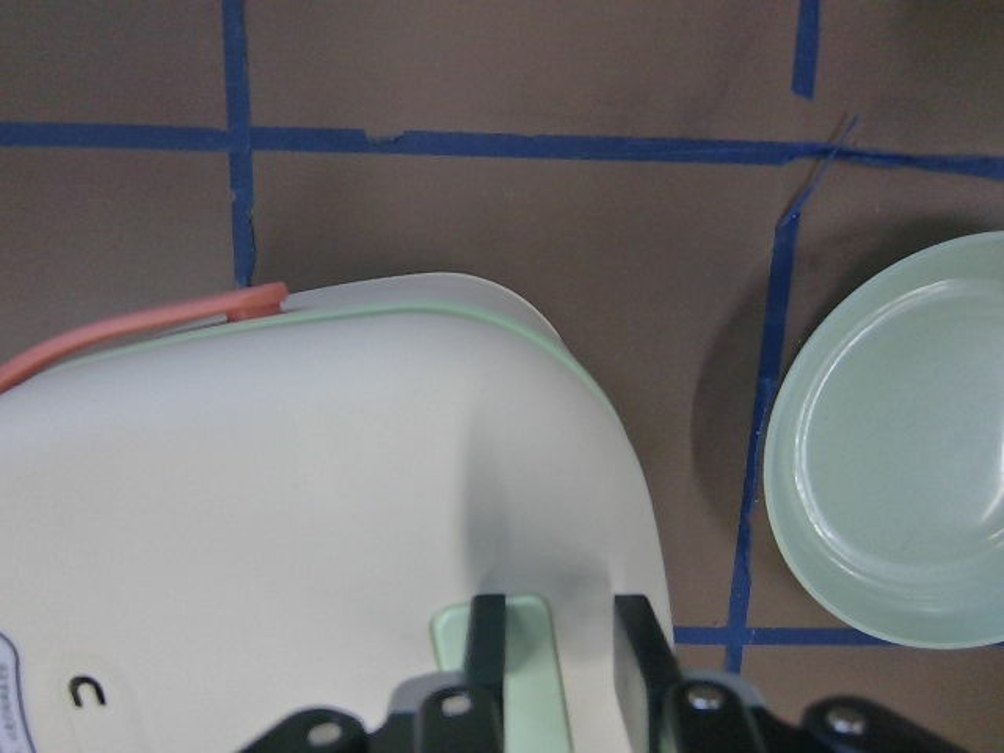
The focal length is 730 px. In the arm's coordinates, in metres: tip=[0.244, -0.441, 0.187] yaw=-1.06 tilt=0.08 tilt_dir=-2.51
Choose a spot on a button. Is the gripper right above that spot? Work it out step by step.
Button: at (534, 672)
Where the gripper would land: (557, 623)
Offset right in the image ≈ -0.006 m
Offset up in the image ≈ -0.010 m
Image right, in the arm's axes = (cos(yaw), sin(yaw)) = (cos(-1.06), sin(-1.06)) = (0.489, -0.872)
Image up, in the arm's axes = (-sin(yaw), cos(yaw)) = (0.872, 0.489)
Move = offset right × image right + offset up × image up = -0.006 × (0.489, -0.872) + (-0.010) × (0.872, 0.489) = (-0.012, 0.000) m
Target = tip + move = (0.244, -0.441) + (-0.012, 0.000) = (0.232, -0.441) m
Distance to move = √((-0.012)² + 0.000²) = 0.012 m
Lined up (within 0.02 m)? 0.012 < 0.02, so yes
